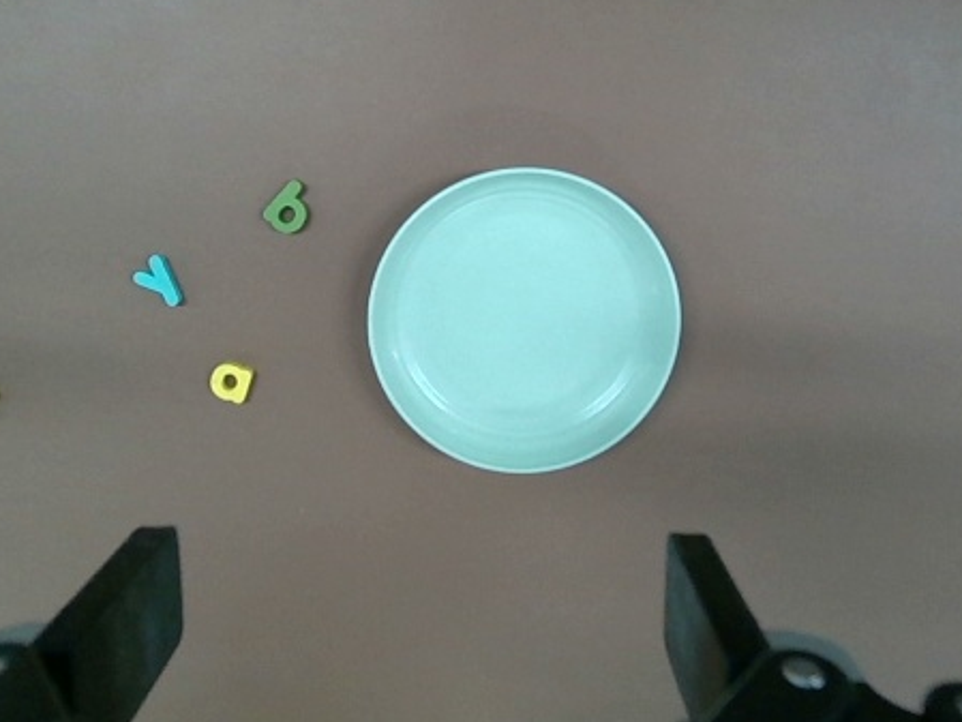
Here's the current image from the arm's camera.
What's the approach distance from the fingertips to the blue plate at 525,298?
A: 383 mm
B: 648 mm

A

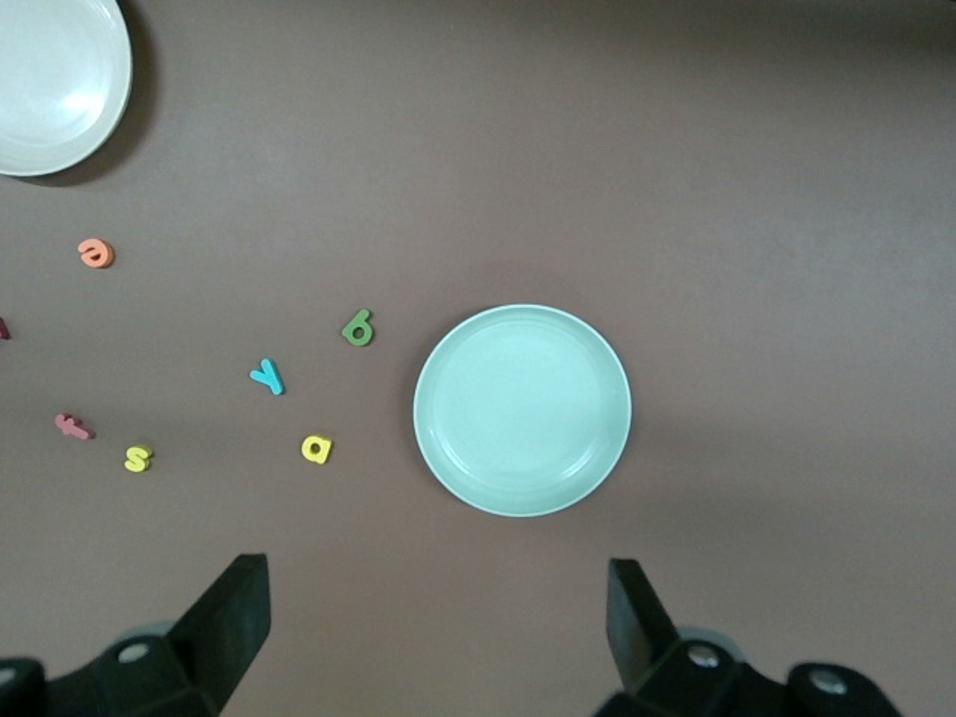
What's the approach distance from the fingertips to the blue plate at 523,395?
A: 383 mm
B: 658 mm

A

